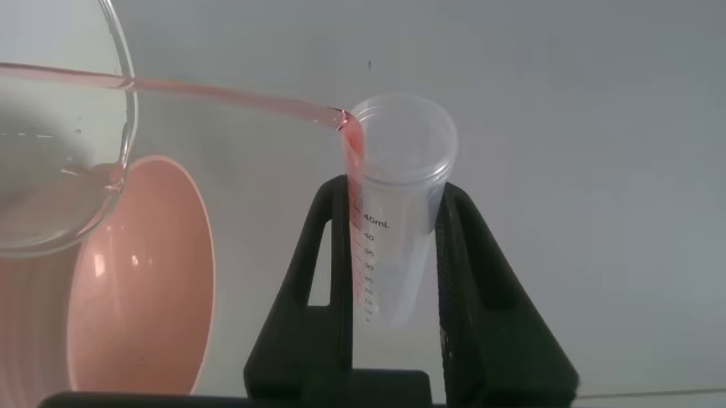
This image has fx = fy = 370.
Which one is more in the foreground, the surface at x=290, y=385 or the surface at x=677, y=184? the surface at x=290, y=385
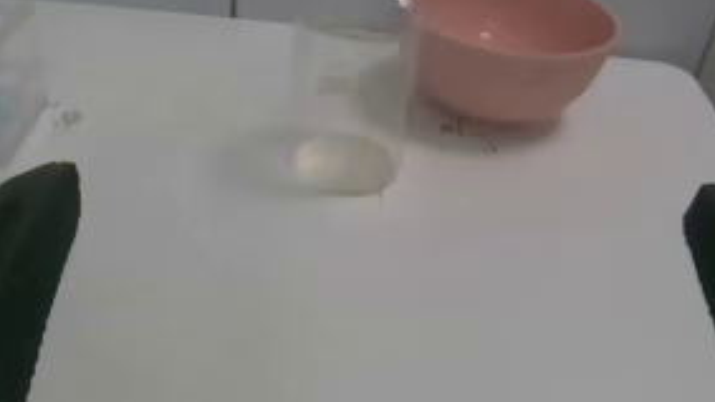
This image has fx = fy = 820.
Which one is more in the foreground, the surface at x=688, y=39 or the surface at x=693, y=188? the surface at x=693, y=188
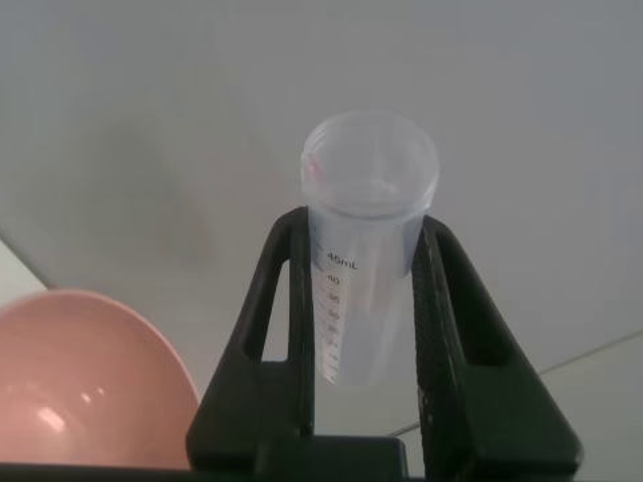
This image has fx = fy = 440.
Which one is more in the foreground, the surface at x=532, y=248 or the surface at x=302, y=304? the surface at x=302, y=304
